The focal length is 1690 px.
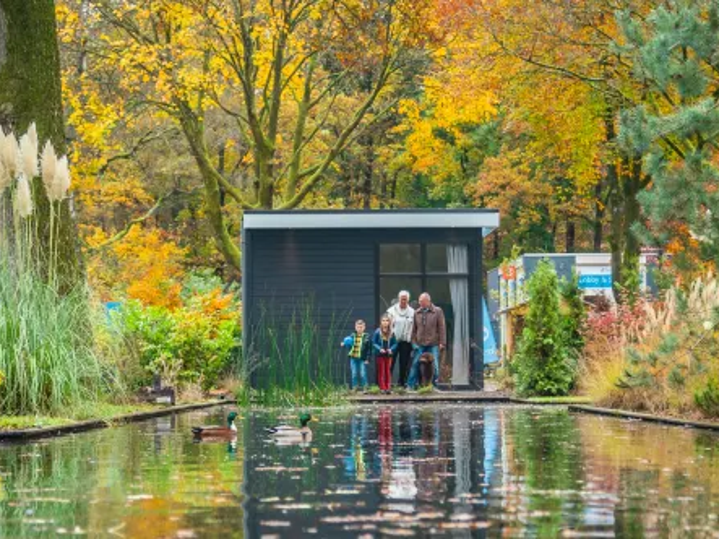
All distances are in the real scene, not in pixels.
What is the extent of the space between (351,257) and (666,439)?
1834 cm

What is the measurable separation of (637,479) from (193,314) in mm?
17871

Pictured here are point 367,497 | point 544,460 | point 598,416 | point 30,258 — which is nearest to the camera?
point 367,497

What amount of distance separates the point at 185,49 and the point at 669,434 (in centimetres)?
1960

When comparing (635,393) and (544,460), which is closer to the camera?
(544,460)

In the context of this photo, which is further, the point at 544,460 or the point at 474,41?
the point at 474,41

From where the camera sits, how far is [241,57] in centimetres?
3532

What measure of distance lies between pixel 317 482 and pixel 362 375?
22.8m

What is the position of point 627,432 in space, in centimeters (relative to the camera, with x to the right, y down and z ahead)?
(272, 166, 1723)

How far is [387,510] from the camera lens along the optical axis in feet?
28.2

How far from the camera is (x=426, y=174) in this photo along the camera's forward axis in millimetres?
54350

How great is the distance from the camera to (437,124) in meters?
37.0

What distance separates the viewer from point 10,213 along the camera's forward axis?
1930cm

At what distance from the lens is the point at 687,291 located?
72.4 feet

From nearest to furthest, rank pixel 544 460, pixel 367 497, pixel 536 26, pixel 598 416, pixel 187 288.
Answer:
pixel 367 497 → pixel 544 460 → pixel 598 416 → pixel 536 26 → pixel 187 288

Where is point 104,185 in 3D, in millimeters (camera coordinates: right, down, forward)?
(-6777, -2223, 44691)

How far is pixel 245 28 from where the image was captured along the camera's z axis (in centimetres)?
3436

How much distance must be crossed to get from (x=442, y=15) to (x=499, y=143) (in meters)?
19.8

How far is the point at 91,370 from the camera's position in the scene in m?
18.0

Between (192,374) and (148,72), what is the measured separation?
8.78m

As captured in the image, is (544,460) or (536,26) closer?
(544,460)

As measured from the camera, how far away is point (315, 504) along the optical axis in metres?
9.00

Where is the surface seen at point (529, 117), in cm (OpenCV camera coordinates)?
(359, -320, 3566)
